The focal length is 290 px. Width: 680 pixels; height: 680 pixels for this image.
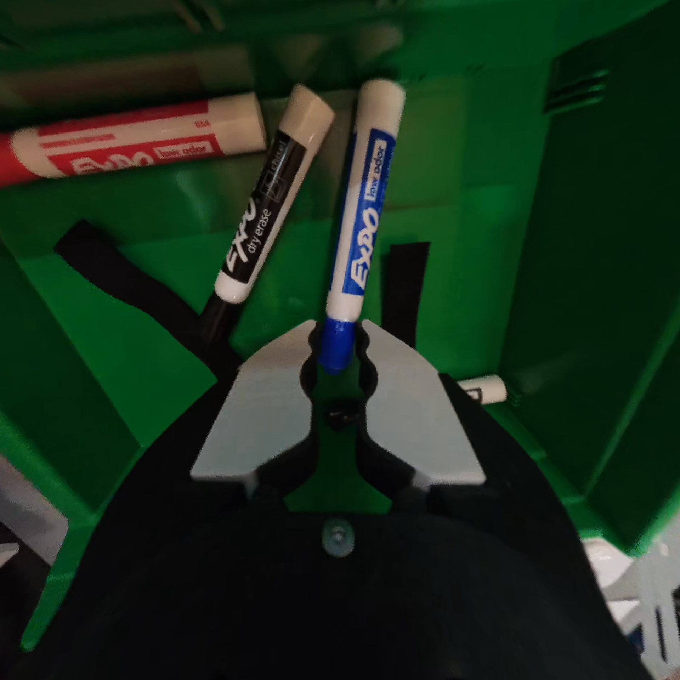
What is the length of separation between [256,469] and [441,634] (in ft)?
0.142

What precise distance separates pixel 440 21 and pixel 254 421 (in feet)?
0.413

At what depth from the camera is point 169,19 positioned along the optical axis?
0.228 ft

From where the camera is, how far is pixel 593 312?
12.5cm

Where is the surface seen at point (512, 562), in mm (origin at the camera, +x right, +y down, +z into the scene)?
(29, 37, 48)

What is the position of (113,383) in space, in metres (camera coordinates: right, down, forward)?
(-0.142, 0.027, 0.179)

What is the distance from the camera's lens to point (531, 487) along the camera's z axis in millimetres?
63

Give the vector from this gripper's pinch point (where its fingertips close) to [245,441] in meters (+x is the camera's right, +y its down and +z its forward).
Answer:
(-0.023, 0.033, -0.074)

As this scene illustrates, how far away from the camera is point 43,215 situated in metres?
0.133

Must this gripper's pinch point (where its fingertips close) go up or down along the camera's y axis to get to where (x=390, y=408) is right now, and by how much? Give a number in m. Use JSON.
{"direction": "down", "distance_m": 0.027}

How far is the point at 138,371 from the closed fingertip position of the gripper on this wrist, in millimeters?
131

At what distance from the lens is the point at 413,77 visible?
4.59 inches

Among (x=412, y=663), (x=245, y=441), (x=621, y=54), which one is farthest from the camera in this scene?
(x=621, y=54)

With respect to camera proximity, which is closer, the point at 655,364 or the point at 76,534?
the point at 655,364

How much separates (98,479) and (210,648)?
0.625 ft

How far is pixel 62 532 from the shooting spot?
9.79 inches

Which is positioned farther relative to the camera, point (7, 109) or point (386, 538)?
point (7, 109)

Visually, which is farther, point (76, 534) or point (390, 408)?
point (76, 534)

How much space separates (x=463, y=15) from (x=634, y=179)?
80 mm

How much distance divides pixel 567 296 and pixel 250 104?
160mm

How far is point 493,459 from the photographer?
0.226 feet

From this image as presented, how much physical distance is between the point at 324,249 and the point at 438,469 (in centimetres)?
11.9

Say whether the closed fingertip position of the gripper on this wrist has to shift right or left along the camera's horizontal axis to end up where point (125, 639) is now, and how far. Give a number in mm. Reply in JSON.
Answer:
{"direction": "left", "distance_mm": 29}

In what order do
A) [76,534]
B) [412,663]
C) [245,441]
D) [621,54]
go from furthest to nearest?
1. [76,534]
2. [621,54]
3. [245,441]
4. [412,663]

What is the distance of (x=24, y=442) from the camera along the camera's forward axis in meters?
0.138

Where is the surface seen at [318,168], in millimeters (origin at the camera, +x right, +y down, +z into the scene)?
(-10, -80, 132)

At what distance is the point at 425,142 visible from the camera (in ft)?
0.430
